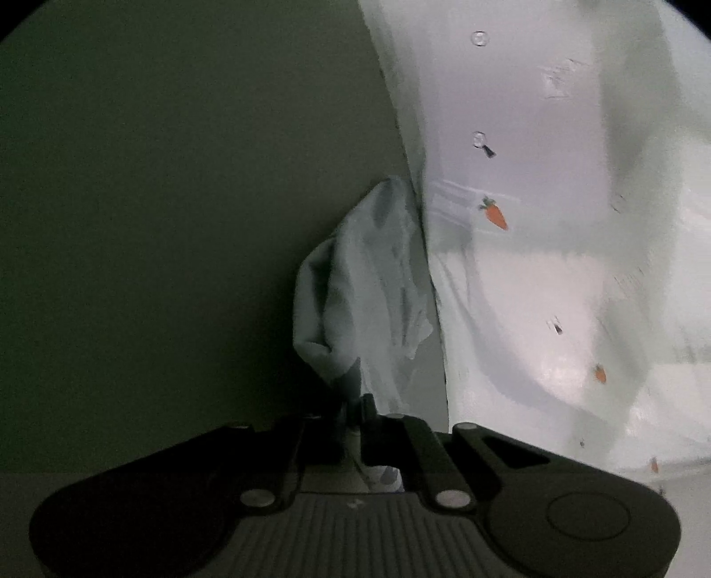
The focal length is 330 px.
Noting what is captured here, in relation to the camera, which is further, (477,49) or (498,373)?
(498,373)

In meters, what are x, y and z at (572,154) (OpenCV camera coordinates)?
(0.417, -0.295, 0.454)

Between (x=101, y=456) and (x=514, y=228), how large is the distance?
0.69m

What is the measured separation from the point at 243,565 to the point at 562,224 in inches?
27.56

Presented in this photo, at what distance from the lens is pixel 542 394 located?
2.550 ft

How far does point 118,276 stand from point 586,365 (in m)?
0.92

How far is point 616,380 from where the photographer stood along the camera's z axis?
25.96 inches

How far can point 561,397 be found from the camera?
75.9cm

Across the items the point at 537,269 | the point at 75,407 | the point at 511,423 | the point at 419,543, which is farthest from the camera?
the point at 511,423

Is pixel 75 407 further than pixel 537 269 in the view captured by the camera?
No

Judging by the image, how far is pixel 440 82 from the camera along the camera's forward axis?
1.553 ft

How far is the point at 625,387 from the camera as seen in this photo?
0.66 meters

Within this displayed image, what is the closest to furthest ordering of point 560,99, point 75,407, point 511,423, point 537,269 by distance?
point 75,407, point 560,99, point 537,269, point 511,423

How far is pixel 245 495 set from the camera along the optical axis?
5.7 cm

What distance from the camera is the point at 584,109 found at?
39.3 centimetres

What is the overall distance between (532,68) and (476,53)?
0.10 metres

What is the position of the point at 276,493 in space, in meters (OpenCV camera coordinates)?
(-0.015, 0.037, 0.058)

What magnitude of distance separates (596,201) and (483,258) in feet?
0.92

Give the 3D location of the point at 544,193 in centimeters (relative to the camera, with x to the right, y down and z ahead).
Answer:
(37.6, -22.9, 52.1)

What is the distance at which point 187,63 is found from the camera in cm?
12.6

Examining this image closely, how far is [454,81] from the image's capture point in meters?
0.46

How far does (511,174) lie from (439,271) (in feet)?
0.88

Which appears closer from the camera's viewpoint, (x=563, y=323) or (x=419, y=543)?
(x=419, y=543)
